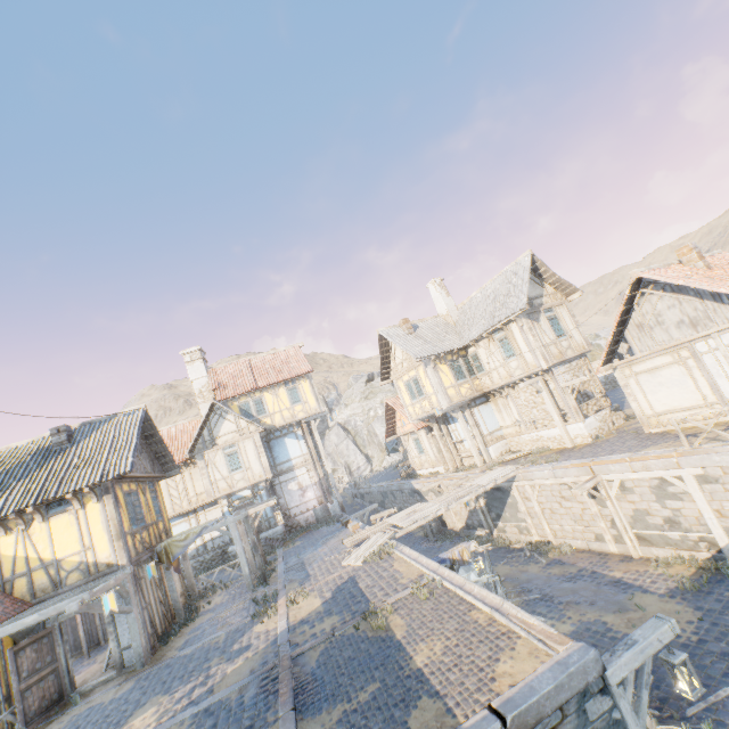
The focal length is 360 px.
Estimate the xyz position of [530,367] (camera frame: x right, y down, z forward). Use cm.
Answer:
(849, 15, 1867)

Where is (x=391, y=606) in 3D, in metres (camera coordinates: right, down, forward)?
(0.63, 5.69, 8.56)

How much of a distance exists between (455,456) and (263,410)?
1318cm

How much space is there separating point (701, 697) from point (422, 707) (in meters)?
6.48

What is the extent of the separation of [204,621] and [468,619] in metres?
11.0

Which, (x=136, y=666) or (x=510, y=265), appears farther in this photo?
(x=510, y=265)

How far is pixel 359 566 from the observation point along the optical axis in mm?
12672

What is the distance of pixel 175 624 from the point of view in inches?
528

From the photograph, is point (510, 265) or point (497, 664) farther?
point (510, 265)

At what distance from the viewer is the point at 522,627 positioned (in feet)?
20.7

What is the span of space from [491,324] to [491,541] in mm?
11508

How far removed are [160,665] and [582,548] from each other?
612 inches

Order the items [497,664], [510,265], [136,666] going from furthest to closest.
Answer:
1. [510,265]
2. [136,666]
3. [497,664]

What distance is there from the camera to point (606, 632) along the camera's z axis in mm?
10016

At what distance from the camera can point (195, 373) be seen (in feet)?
87.2

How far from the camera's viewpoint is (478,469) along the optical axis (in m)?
19.9

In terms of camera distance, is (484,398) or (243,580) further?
(484,398)

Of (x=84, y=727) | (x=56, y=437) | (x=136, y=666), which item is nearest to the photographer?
(x=84, y=727)

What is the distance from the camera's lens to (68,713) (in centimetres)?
1004

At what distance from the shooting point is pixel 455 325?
24188 mm

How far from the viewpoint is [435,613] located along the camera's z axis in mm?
7852

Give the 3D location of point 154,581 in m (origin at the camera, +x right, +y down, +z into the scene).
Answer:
(-7.97, 8.23, 13.82)

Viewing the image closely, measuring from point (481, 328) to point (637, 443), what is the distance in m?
9.14
